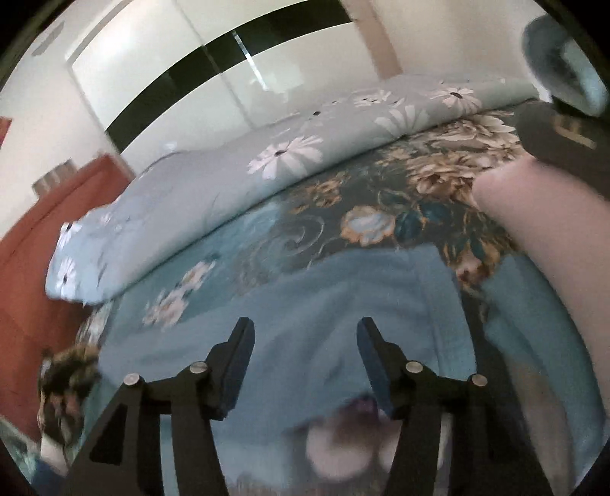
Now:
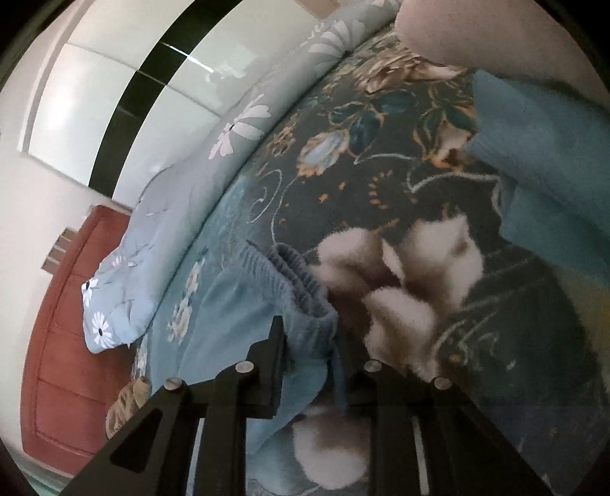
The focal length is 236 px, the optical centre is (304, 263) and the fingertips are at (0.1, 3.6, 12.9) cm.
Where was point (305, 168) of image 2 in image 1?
[349, 231]
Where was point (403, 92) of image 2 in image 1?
[445, 207]
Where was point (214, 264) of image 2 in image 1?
[229, 275]
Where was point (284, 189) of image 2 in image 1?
[324, 240]
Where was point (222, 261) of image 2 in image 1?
[241, 277]
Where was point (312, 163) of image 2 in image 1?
[356, 230]
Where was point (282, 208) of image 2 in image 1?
[320, 258]
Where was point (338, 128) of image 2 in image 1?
[385, 211]
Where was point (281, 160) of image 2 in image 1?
[323, 212]
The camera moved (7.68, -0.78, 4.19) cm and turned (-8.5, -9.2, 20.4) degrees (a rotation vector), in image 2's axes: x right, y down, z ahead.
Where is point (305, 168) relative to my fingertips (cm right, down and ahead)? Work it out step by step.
In image 1: (349, 231)
Lens distortion: small
Without the rotation = (349, 231) rotated by (8.5, 9.2, -20.4) degrees = (370, 171)
Shift in x = 370 - 305 = 65 px
Pixels from centre = 370 - 304 = 66 px
Depth = (focal length * move right - pixels from centre * move ahead) / shift = (236 * 7.68 - 66 * 4.19) / 65 = (1812.48 - 276.54) / 65 = 1535.94 / 65 = 23.6 cm
Right of the camera ≈ 0.1 cm
Down from the camera ≈ -10.0 cm
Offset = (right, down, depth) - fingertips = (0.1, -10.0, 23.6) - (0.1, 3.6, 12.9) = (0.0, -13.6, 10.7) cm
Would the fingertips close on that exact spot? no
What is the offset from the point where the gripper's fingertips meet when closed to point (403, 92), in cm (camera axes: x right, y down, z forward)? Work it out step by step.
In image 1: (445, 207)
Lens distortion: large, but it has little effect on this depth
Without the rotation = (445, 207) rotated by (8.5, 9.2, -20.4) degrees = (472, 97)
Shift in x = 472 - 403 = 69 px
Pixels from centre = 472 - 304 = 168 px
Depth = (focal length * move right - pixels from centre * move ahead) / shift = (236 * 7.68 - 168 * 4.19) / 69 = (1812.48 - 703.92) / 69 = 1108.56 / 69 = 16.1 cm
Right of the camera ≈ 9.2 cm
Down from the camera ≈ -15.8 cm
Offset = (right, down, depth) - fingertips = (9.2, -15.8, 16.1) - (0.1, 3.6, 12.9) = (9.1, -19.4, 3.2) cm
Would the fingertips close on that exact spot? no
